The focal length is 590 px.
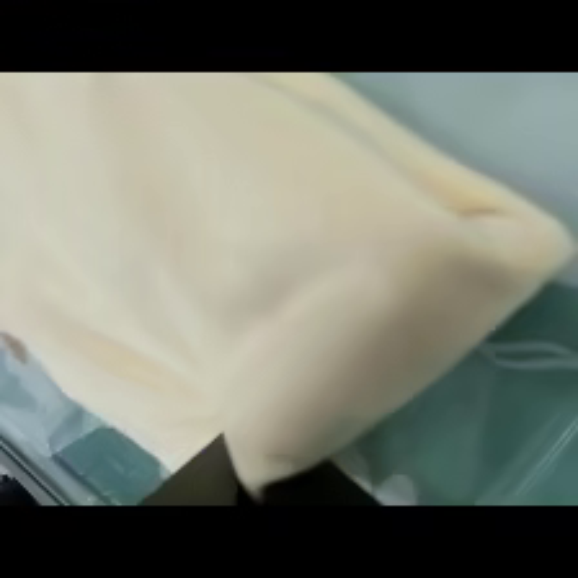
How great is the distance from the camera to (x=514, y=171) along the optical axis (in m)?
0.127

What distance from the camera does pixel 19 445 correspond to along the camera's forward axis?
1.952 feet

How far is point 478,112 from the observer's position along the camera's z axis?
127 millimetres

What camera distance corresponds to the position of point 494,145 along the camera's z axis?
0.127m

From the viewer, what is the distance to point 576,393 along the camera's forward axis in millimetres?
141
